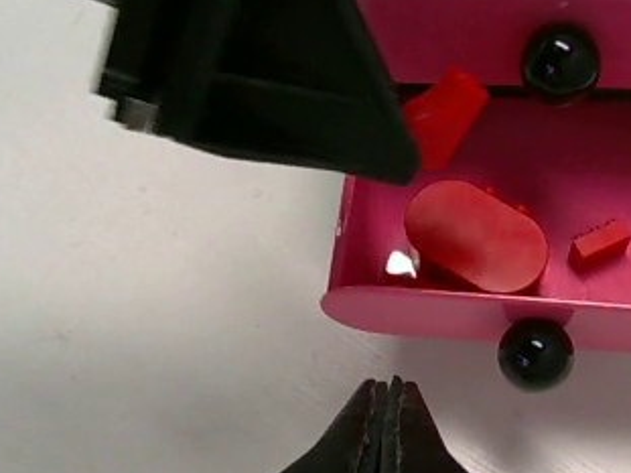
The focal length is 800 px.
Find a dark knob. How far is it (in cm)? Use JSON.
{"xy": [536, 352], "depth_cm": 31.1}
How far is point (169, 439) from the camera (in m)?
0.398
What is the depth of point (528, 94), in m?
0.330
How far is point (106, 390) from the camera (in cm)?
41.2
